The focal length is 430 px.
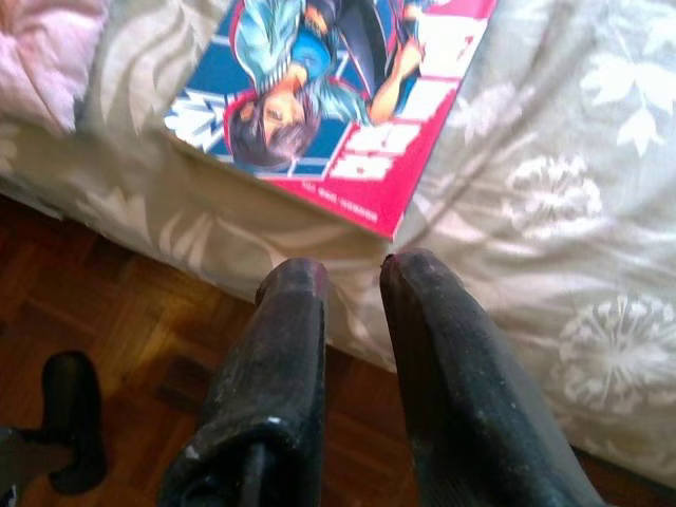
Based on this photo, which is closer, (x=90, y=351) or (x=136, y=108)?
(x=136, y=108)

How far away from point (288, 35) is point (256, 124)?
51mm

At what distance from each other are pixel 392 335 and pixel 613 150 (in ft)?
0.69

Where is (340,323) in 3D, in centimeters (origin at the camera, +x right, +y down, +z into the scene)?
(0.4, 4.6, 25.9)

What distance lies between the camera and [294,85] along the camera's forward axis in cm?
21.7

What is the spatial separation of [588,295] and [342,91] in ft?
0.56

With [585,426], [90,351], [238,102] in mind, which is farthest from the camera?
[90,351]

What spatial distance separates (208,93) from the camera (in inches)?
8.42

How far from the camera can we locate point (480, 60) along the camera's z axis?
232mm

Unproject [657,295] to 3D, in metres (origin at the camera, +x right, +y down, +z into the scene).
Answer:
(0.175, 0.025, 0.224)

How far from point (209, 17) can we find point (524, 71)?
0.569ft

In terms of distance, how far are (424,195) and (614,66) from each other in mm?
133

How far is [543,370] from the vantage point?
0.25m

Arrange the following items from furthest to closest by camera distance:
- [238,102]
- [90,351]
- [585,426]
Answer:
[90,351] → [585,426] → [238,102]

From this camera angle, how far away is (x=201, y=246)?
0.25 m

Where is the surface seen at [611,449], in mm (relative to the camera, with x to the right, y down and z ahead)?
(179, 129, 268)

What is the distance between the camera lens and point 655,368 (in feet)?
0.76

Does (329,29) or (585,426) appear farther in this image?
(585,426)

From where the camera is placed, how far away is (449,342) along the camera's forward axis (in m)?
0.06

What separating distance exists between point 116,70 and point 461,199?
0.19 m

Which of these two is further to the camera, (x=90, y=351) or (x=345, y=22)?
(x=90, y=351)

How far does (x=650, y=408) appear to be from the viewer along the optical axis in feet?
0.80

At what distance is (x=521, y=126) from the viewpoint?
229 mm
